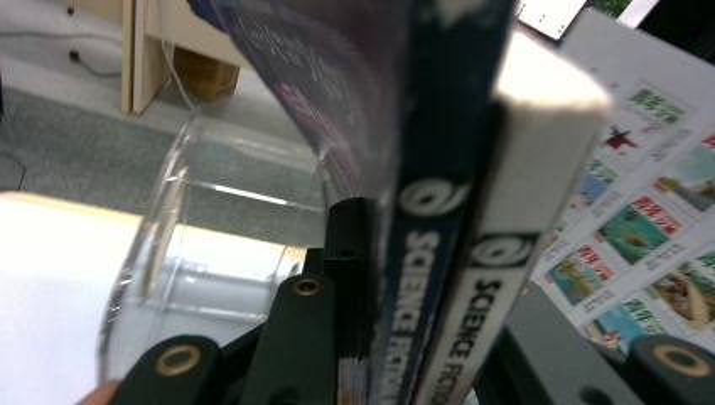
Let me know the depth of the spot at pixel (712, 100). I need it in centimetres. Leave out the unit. 14.7
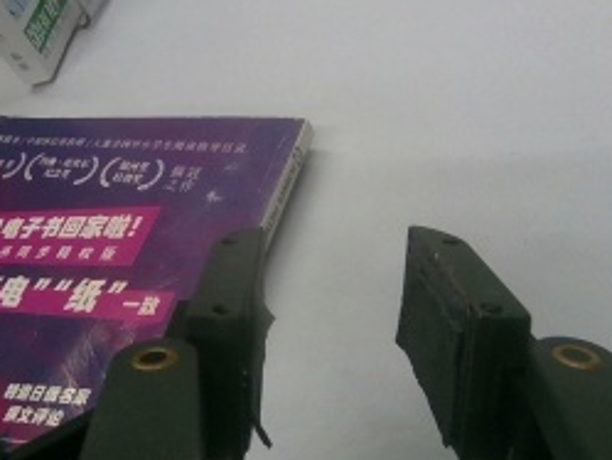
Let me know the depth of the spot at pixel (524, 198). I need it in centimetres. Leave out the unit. 15.6
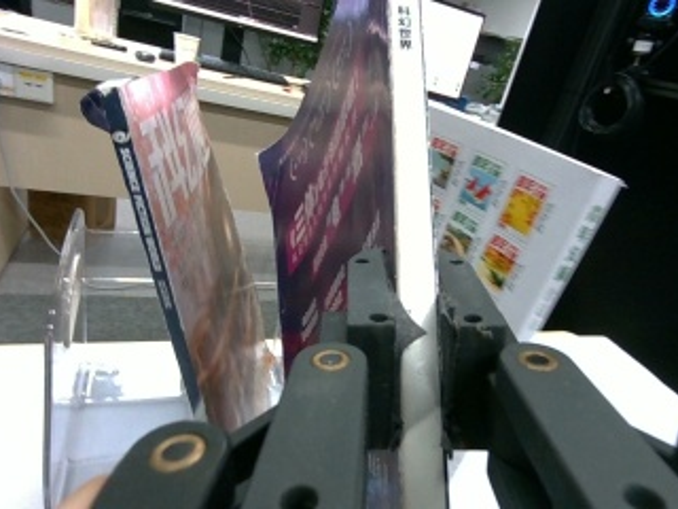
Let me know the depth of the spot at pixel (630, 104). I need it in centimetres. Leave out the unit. 117.6
